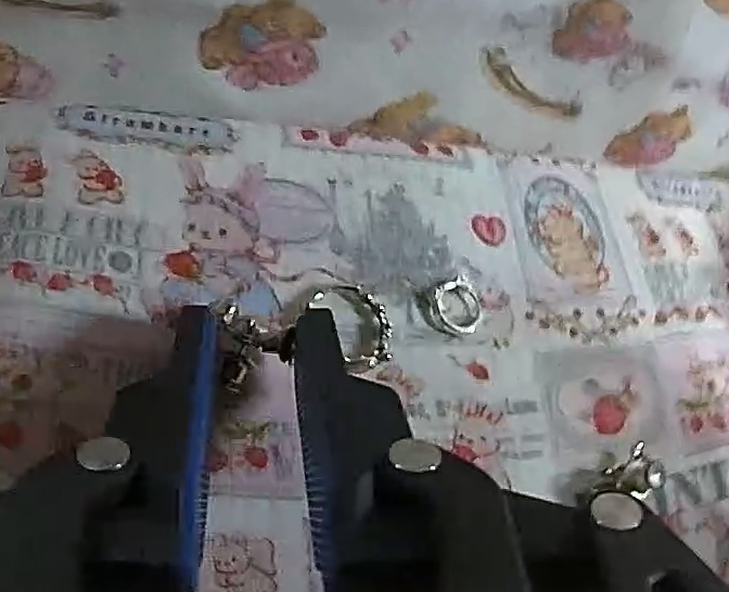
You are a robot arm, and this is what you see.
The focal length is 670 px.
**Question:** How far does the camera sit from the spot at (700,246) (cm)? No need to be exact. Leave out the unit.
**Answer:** 20

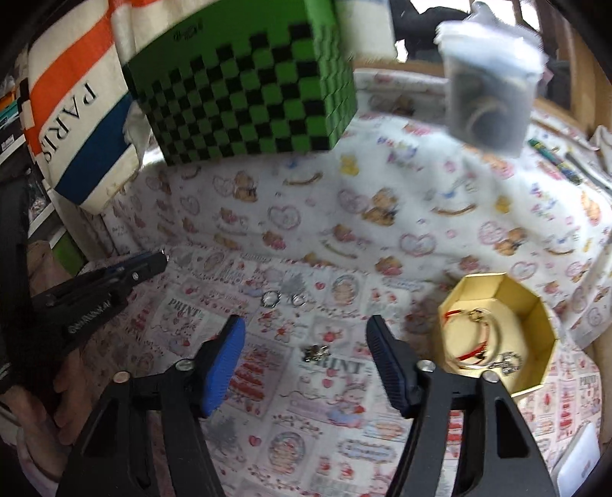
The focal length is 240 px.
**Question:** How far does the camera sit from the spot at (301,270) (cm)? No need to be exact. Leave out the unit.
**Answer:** 26

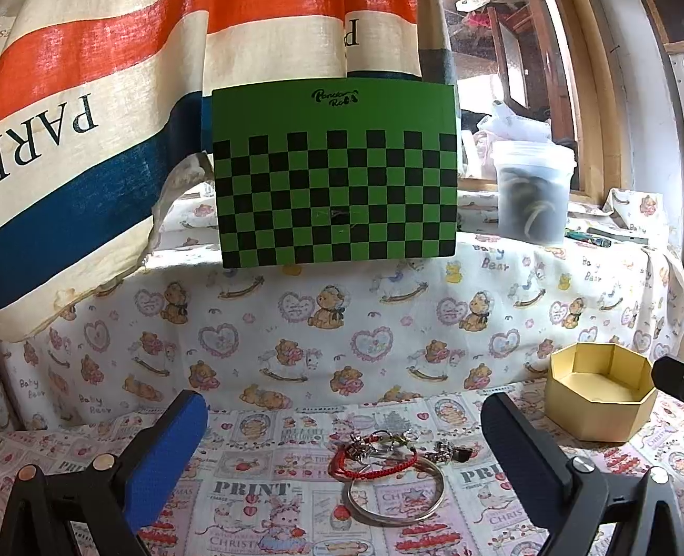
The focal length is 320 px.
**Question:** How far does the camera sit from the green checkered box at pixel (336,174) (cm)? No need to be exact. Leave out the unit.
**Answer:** 21

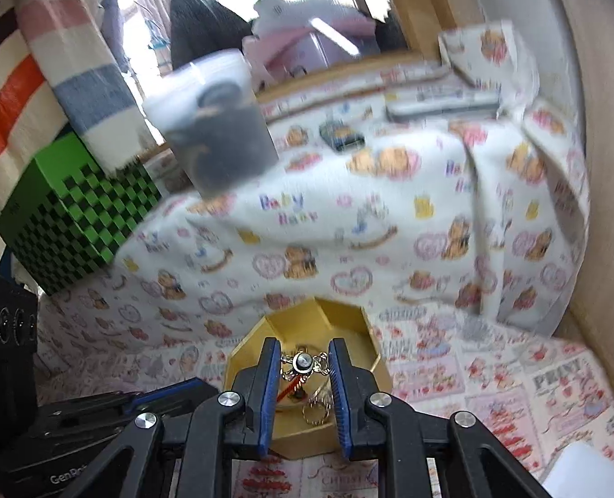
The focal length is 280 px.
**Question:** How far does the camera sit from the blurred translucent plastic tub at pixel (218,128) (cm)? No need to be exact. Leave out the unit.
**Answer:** 18

